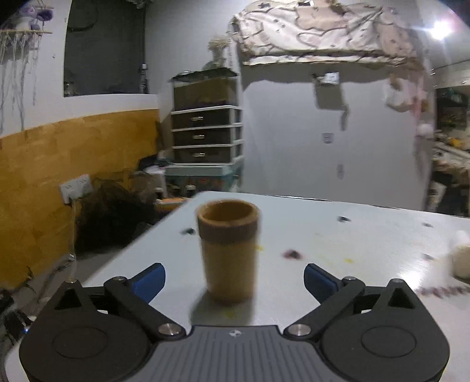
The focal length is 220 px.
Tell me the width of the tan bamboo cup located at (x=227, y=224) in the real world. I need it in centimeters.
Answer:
About 6.3 centimeters.
